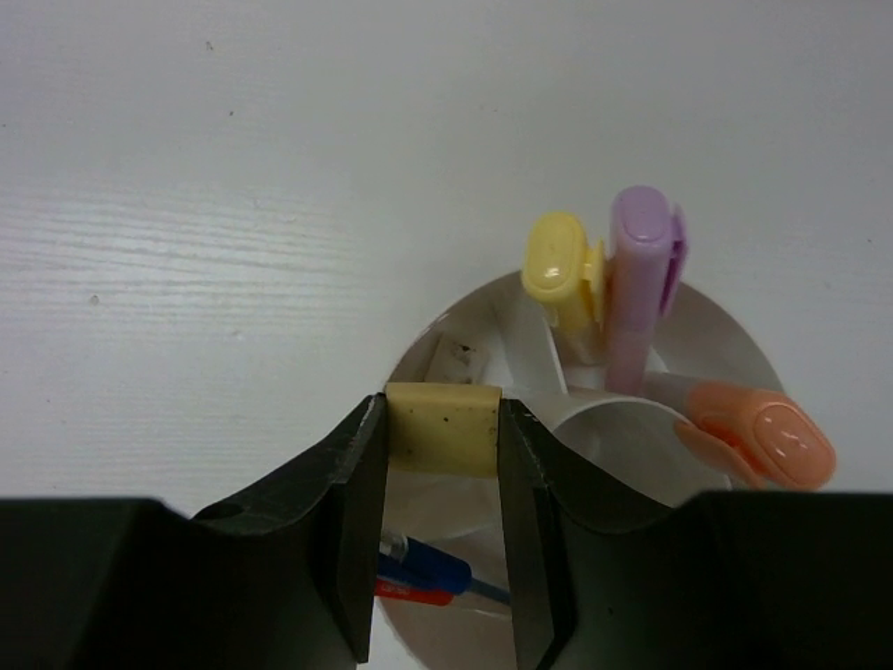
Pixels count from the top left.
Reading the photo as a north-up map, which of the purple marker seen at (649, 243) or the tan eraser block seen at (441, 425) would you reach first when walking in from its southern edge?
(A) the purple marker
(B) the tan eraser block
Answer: B
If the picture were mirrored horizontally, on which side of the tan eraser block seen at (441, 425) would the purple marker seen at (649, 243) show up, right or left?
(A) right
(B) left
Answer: B
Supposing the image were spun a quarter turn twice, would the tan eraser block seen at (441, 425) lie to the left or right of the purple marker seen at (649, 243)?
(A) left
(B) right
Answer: B
